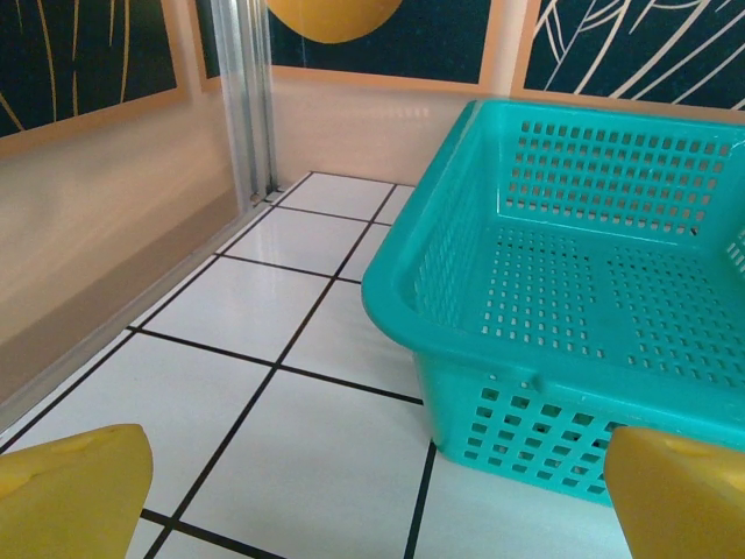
<question>How far does the teal basket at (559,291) sit from the gripper fingertips, in millimeters? Roughly is fine.</question>
<answer>About 280 millimetres</answer>
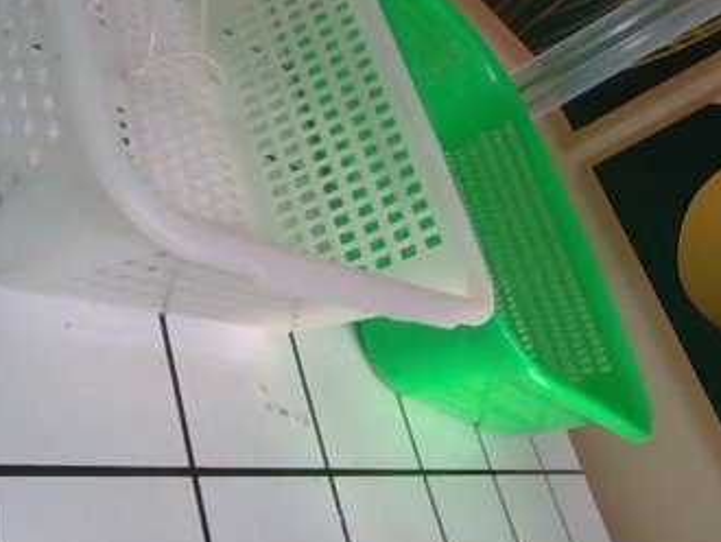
<question>How far does the white basket at (263,258) sit from the gripper fingertips, in millimeters? Roughly is fine.</question>
<answer>About 171 millimetres</answer>
